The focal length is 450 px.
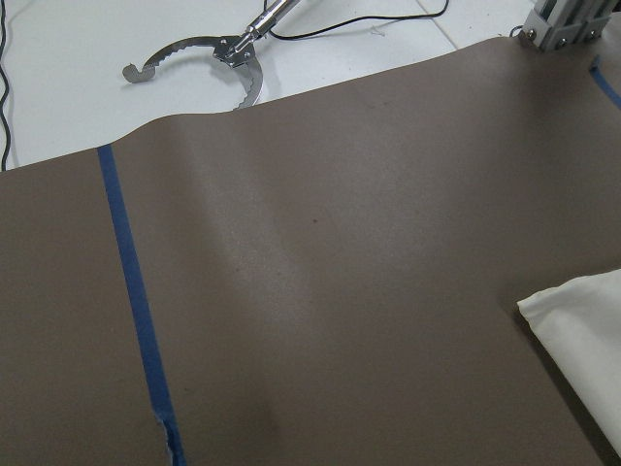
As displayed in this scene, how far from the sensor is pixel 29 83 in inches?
20.08

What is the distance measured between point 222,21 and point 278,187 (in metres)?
0.361

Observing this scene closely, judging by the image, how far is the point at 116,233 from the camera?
296mm

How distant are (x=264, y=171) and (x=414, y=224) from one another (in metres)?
0.112

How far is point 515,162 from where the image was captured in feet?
1.098

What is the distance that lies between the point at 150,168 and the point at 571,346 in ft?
0.972

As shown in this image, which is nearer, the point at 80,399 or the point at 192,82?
the point at 80,399

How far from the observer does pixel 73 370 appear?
0.252 metres

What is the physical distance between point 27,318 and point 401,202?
0.246 m

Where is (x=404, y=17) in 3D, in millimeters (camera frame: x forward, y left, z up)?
(588, -121, 284)

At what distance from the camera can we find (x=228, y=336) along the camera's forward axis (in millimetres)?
264

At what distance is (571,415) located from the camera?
0.808 feet

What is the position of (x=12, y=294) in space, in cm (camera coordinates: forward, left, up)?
(27.3, 18.1, -3.6)

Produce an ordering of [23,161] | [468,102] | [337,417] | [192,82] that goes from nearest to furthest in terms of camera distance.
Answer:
[337,417] → [468,102] → [23,161] → [192,82]

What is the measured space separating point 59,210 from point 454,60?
33.3 centimetres

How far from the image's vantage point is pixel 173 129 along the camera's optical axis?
0.339 meters

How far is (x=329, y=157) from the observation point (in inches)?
13.09

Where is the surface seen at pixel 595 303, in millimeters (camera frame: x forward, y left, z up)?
(278, -176, -42)

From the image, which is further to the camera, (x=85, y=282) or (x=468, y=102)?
(x=468, y=102)

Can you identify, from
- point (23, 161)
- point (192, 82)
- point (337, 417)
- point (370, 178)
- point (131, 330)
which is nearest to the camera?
point (337, 417)

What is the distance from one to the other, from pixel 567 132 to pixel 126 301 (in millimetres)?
342

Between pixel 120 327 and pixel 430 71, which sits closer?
pixel 120 327

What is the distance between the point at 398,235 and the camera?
301mm
